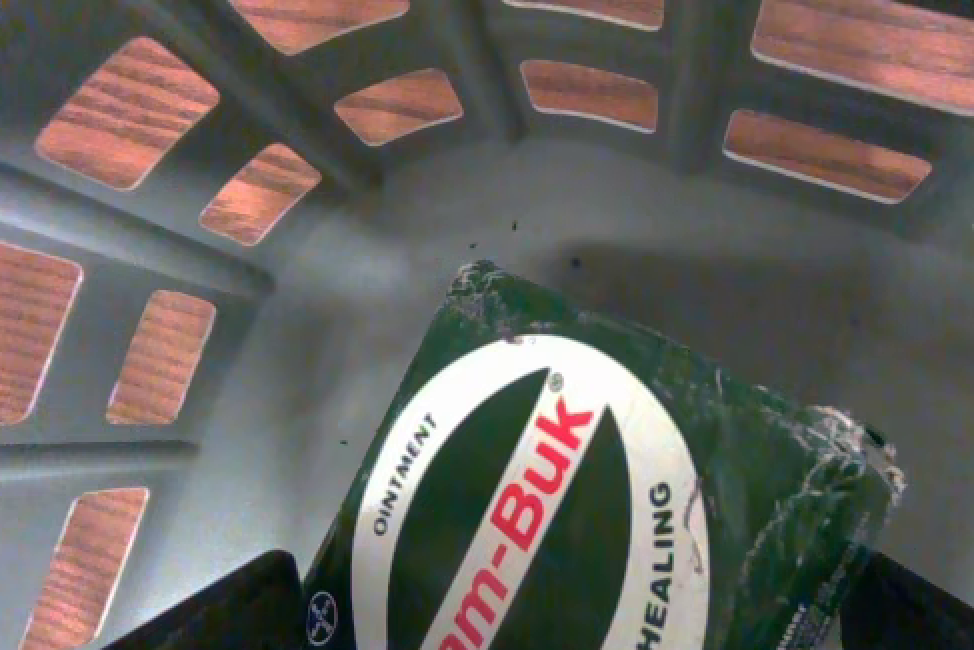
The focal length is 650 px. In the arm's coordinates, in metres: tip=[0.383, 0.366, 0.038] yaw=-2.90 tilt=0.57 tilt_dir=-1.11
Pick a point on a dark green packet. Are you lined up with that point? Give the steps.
Dark green packet: at (613, 517)
Where the gripper would land: (560, 590)
Gap right in the picture ≈ 0.009 m
Gap up in the picture ≈ 0.014 m
Picture right, in the arm's axes = (cos(yaw), sin(yaw)) = (cos(-2.90), sin(-2.90)) = (-0.971, -0.239)
Picture up, in the arm's axes = (-sin(yaw), cos(yaw)) = (0.239, -0.971)
Move = gap right * picture right + gap up * picture up = 0.009 * (-0.971, -0.239) + 0.014 * (0.239, -0.971) = (-0.005, -0.016) m
Goal = tip + move = (0.383, 0.366) + (-0.005, -0.016) = (0.378, 0.350) m
Distance to move = sqrt((-0.005)^2 + (-0.016)^2) = 0.017 m
Lined up (within 0.02 m)? 0.017 < 0.02, so yes
